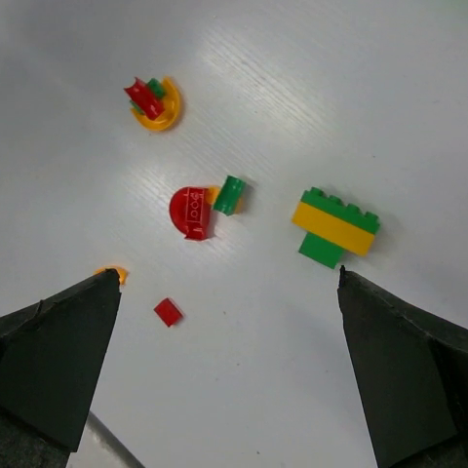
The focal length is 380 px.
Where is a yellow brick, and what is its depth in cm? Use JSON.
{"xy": [316, 221], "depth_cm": 30.3}
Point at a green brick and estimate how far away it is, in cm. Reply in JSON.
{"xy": [314, 197], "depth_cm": 30.4}
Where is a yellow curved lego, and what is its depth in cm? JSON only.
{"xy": [171, 101], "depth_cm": 35.3}
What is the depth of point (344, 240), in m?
0.299
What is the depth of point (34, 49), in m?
0.397
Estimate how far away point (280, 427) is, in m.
0.360
